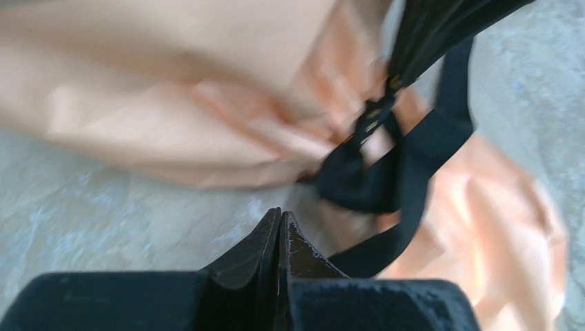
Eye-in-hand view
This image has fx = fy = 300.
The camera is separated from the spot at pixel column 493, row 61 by 27 centimetres.
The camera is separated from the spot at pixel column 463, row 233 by 17 centimetres.
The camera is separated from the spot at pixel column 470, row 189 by 17 centimetres.
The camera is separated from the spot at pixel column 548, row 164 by 25 centimetres.
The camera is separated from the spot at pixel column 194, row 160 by 14 centimetres.
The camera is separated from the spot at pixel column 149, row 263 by 17 centimetres.
